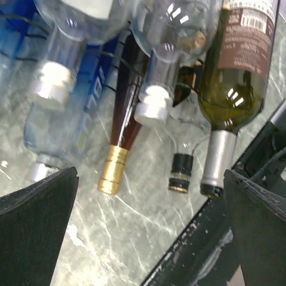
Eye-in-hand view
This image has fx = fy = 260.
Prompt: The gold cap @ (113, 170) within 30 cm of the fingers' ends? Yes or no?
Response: yes

